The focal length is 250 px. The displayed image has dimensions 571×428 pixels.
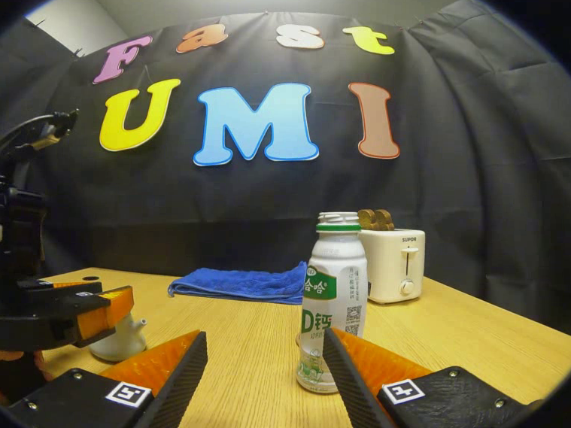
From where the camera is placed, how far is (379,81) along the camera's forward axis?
0.68 metres

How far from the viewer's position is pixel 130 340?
19.7cm

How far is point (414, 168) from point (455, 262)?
1.155ft

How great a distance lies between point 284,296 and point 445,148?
69.5 centimetres

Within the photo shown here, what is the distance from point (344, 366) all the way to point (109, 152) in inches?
37.43

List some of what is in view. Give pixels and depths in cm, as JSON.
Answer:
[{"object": "bottle", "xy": [334, 299], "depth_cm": 17.5}, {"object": "teapot", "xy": [119, 341], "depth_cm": 18.4}]

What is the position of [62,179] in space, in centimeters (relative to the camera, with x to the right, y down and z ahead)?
(-94.0, -19.8, 67.3)

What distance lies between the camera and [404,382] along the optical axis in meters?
0.06

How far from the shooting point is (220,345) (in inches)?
10.87

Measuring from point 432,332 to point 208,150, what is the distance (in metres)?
0.73

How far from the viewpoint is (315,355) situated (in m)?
0.18

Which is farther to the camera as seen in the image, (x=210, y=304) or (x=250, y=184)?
(x=250, y=184)

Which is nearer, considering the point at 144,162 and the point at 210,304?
the point at 210,304

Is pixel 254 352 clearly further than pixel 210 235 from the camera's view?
No

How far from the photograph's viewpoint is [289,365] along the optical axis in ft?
0.77

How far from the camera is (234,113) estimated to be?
66.7 cm

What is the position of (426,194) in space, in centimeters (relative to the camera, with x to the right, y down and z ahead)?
(45.1, -7.8, 66.3)

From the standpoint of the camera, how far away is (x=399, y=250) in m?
0.41
